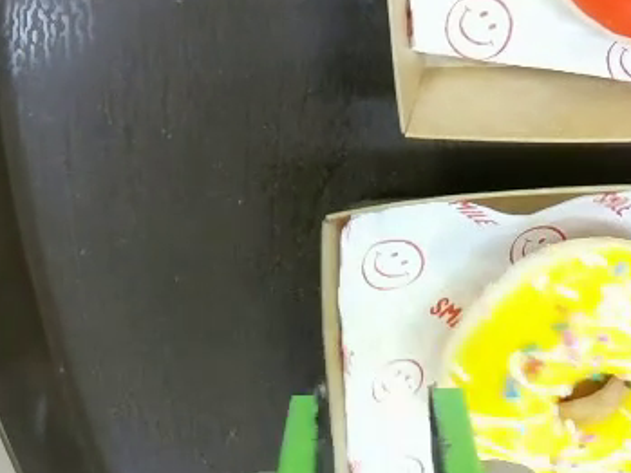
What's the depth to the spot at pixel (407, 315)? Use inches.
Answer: 7.8 in
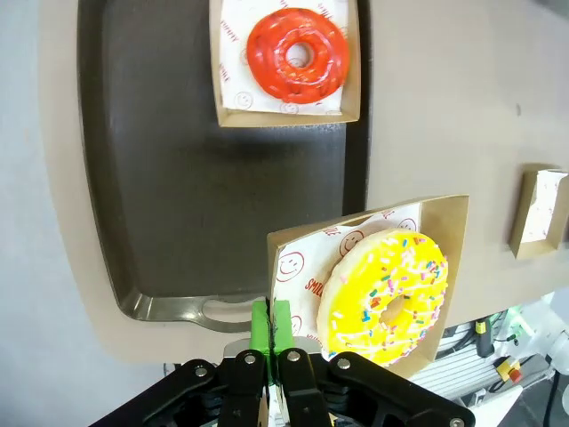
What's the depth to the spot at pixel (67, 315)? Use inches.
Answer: 51.8 in
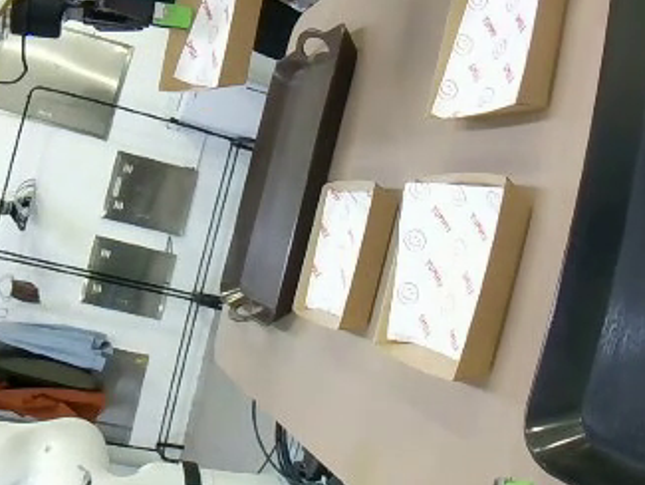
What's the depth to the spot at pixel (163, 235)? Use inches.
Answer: 168.1 in
